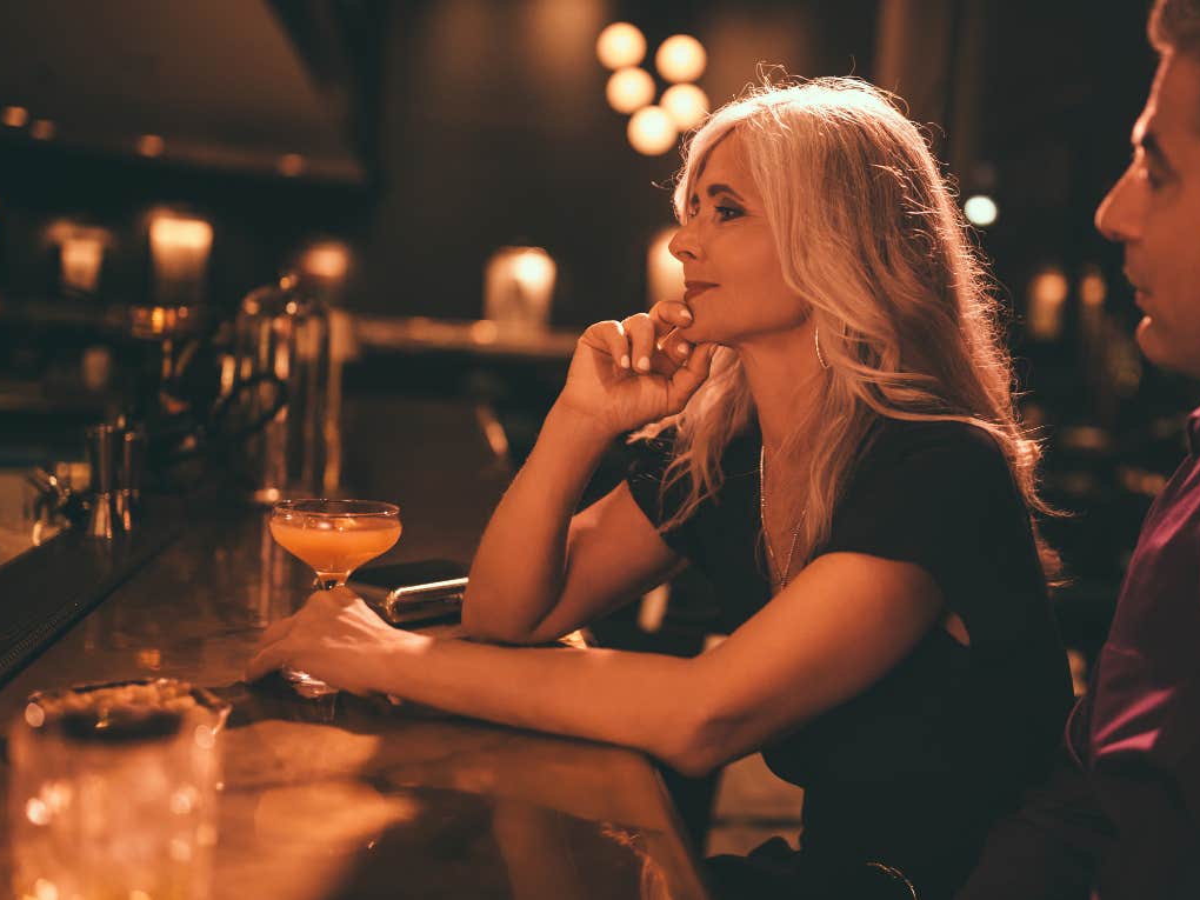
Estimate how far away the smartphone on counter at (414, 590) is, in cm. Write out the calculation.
Endpoints: (347, 584), (466, 575)
True size ~ 15.1 cm
Size in the image = sqrt((466 - 347)**2 + (584 - 575)**2) = 119 px
Focal length ~ 1290 px
Depth = focal length * true size / size in the image = 1290 * 15.1 / 119 = 163.7 cm
